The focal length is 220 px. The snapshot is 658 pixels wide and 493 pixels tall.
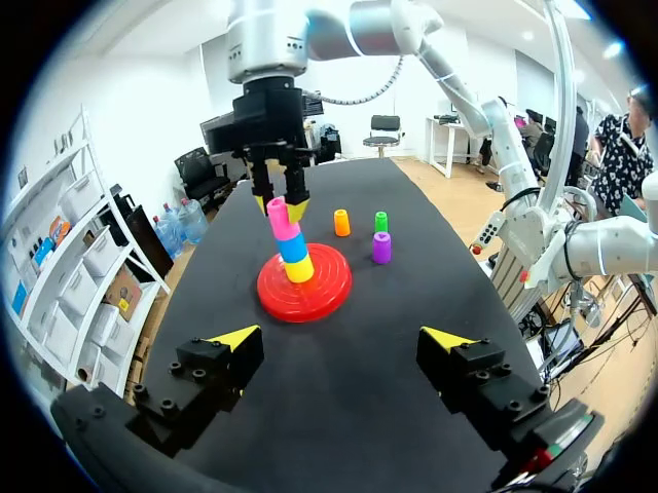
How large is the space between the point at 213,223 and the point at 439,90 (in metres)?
3.878

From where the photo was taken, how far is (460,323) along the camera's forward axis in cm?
28.6

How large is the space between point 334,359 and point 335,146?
3.103 metres

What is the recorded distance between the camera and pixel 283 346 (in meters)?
0.294

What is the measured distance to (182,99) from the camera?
6.120ft

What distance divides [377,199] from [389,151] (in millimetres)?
3191

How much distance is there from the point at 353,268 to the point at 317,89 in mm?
3349

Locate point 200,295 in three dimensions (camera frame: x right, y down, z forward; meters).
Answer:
(-0.293, 0.094, 0.386)

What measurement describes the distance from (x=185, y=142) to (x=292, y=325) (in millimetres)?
3204

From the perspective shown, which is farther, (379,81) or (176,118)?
(379,81)

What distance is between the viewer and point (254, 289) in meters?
0.390

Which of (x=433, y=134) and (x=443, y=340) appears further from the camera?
(x=433, y=134)

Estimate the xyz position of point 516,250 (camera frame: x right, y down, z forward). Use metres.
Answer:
(0.474, -0.003, 0.436)

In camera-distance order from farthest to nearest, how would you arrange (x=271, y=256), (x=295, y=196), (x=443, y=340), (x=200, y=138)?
(x=200, y=138) → (x=271, y=256) → (x=295, y=196) → (x=443, y=340)

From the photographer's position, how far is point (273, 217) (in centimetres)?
28.6

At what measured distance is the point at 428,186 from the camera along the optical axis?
7.925ft

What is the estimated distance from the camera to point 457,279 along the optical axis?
0.352m

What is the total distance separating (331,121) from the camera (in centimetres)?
294.8

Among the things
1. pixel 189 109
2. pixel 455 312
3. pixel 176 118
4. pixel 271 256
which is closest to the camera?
pixel 455 312

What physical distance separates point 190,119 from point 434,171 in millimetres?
3710

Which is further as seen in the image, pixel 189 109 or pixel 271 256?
pixel 189 109

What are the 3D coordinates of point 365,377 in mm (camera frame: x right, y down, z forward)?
(34, 165, 248)

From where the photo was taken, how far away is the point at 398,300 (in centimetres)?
33.9
